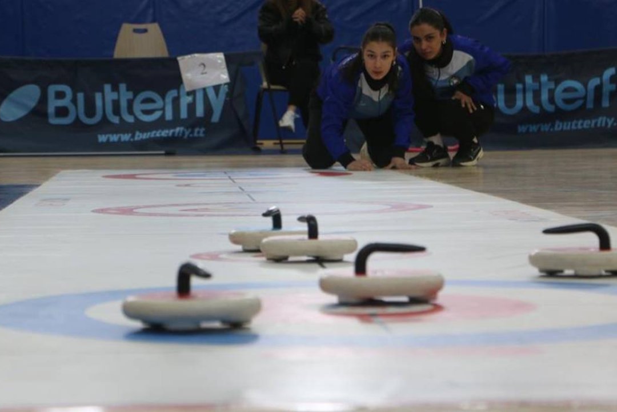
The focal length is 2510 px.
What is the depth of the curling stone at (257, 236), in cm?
584.4
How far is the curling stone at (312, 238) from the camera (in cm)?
530.4
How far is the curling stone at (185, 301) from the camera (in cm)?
357.1
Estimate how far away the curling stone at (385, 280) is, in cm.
401.4
